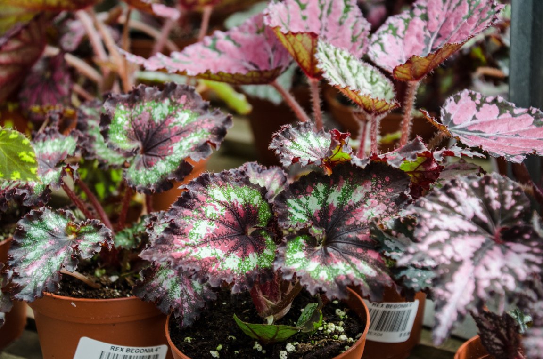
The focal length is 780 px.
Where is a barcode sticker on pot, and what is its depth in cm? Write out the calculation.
Position in the image: (391, 321)
Edge pixels: (367, 331), (418, 308)
Apparent size = √((418 - 367)² + (331 - 308)²) = 56 px
Real size ≈ 3.8 cm
Depth = focal length × real size / apparent size = 780 × 3.8 / 56 = 52.9 cm
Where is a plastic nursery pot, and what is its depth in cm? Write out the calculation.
Position in the image: (386, 122)
Edge pixels: (324, 100), (432, 135)
Apparent size = √((432 - 324)² + (135 - 100)²) = 114 px
Real size ≈ 11.2 cm
Depth = focal length × real size / apparent size = 780 × 11.2 / 114 = 76.6 cm
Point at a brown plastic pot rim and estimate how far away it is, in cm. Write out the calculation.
Position in the image: (94, 308)
Edge pixels: (28, 304), (161, 313)
Apparent size = √((161 - 28)² + (313 - 304)²) = 133 px
Real size ≈ 8.8 cm
Depth = focal length × real size / apparent size = 780 × 8.8 / 133 = 51.6 cm
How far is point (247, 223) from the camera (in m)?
0.469
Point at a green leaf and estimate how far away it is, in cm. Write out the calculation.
Position in the image: (267, 331)
Edge pixels: (235, 323), (296, 333)
Apparent size = √((296 - 235)² + (333 - 323)²) = 62 px
Real size ≈ 3.7 cm
Depth = focal length × real size / apparent size = 780 × 3.7 / 62 = 46.5 cm
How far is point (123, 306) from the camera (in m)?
0.511
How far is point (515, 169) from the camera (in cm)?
52.2
